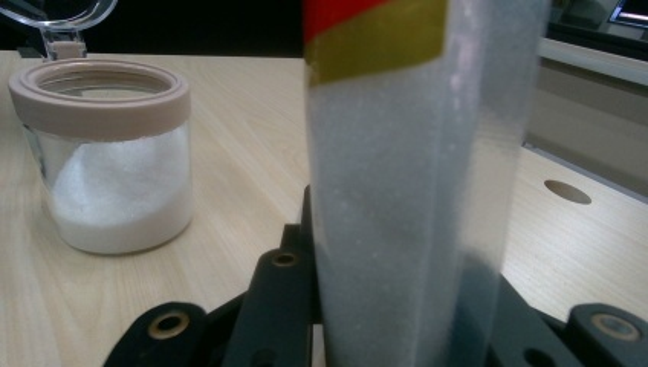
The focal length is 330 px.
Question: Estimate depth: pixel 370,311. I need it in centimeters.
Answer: 6.3 centimeters

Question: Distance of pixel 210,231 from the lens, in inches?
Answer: 9.1 inches

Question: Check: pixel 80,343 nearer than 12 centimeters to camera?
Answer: No

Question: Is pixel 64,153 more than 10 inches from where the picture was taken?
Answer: No

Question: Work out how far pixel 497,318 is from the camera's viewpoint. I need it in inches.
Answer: 2.4 inches

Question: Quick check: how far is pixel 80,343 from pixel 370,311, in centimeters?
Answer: 15.8 centimeters

